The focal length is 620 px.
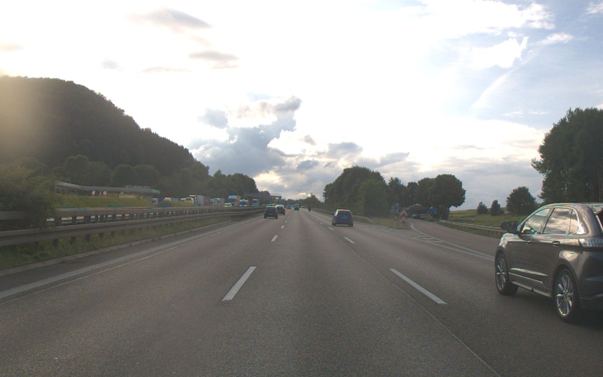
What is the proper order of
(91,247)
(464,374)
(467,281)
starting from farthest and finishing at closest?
(91,247), (467,281), (464,374)

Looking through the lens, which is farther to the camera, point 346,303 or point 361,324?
point 346,303

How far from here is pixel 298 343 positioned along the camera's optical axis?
281 inches

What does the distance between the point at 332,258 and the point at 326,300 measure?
8761mm

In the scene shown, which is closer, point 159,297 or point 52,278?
point 159,297

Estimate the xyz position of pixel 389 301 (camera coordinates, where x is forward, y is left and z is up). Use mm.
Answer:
(10310, -1467, -1789)

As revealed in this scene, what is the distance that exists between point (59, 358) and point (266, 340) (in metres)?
2.25

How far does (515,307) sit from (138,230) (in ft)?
63.8

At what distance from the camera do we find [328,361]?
631 centimetres

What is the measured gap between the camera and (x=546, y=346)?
276 inches

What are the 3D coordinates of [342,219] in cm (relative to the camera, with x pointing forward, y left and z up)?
(5339, -352, -257)

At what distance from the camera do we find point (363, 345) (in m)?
6.96

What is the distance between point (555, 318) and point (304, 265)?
8.43 m

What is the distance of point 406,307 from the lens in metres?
9.66

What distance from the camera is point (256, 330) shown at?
306 inches

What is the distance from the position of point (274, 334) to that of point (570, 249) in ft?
14.5

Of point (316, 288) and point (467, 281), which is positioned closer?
point (316, 288)

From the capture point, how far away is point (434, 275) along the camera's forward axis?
1451cm

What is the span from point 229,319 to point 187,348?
70.5 inches

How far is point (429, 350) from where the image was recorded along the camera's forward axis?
22.2 feet

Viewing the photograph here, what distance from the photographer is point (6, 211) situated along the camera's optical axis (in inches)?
559

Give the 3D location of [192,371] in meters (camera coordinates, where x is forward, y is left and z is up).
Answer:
(5.88, 1.03, -1.64)

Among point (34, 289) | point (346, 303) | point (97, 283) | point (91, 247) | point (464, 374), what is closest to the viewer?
point (464, 374)
